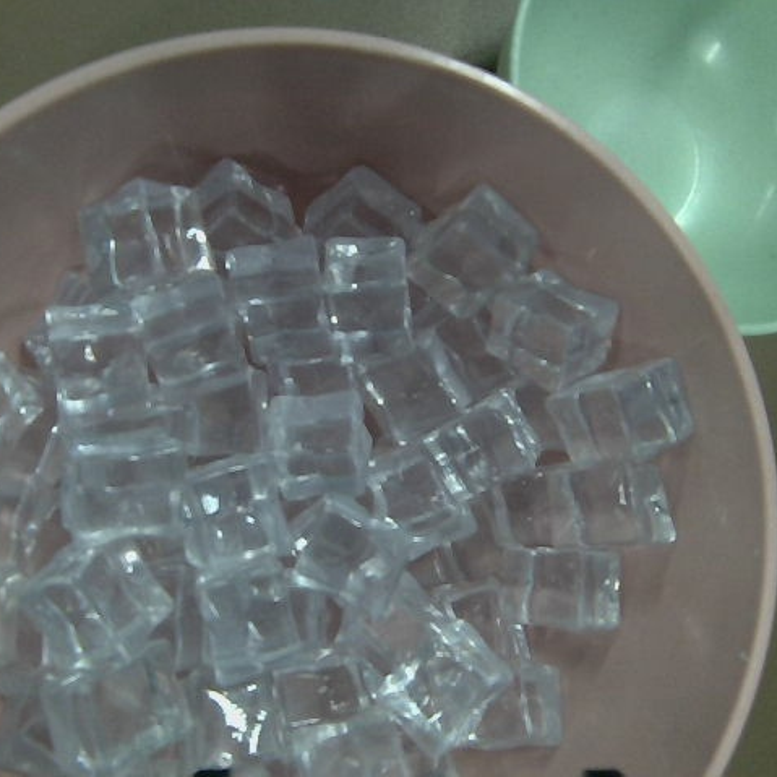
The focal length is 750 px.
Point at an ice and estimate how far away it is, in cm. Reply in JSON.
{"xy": [625, 412], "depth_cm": 17.7}
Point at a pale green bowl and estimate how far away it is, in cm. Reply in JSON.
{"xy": [722, 99], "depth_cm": 26.3}
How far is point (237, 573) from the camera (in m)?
0.176
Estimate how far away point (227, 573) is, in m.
0.175
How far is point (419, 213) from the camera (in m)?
0.195
